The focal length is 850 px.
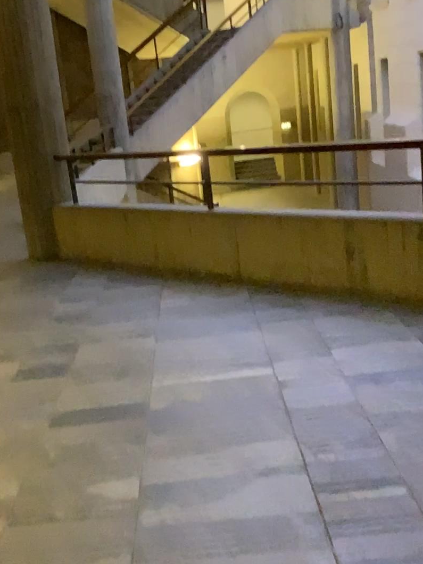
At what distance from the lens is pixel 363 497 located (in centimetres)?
279

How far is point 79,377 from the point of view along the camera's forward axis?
428 centimetres

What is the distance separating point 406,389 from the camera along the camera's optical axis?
3.66m

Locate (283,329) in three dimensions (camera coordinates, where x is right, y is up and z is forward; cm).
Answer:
(39, -27, 467)

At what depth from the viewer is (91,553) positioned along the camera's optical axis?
8.51 feet

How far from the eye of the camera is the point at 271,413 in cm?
356

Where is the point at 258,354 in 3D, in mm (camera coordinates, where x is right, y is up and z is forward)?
(243, -369, 4327)

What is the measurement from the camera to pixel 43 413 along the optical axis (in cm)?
384

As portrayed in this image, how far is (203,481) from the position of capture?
3004 mm

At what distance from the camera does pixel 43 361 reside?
4.61 metres

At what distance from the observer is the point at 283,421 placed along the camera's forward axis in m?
3.47
